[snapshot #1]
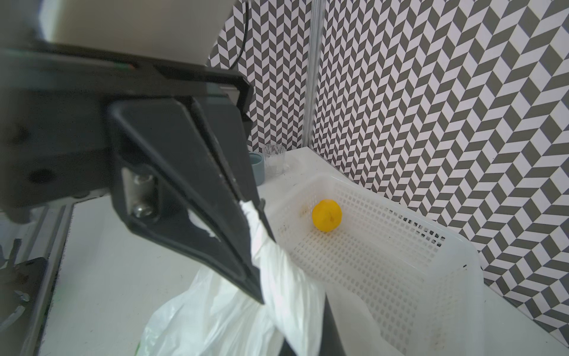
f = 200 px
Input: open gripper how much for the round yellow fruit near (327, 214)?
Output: 73 mm
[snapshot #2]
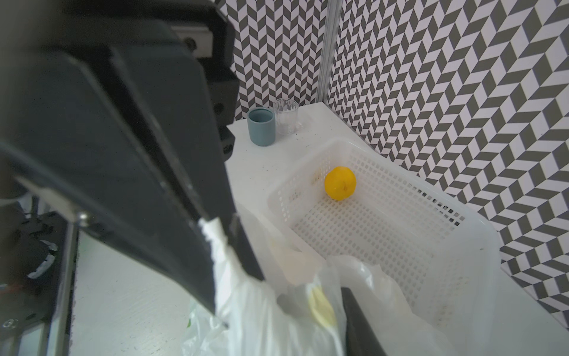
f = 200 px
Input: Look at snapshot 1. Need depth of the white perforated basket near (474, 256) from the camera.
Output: 354 mm
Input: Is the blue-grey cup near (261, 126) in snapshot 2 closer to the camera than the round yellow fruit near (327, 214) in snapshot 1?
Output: no
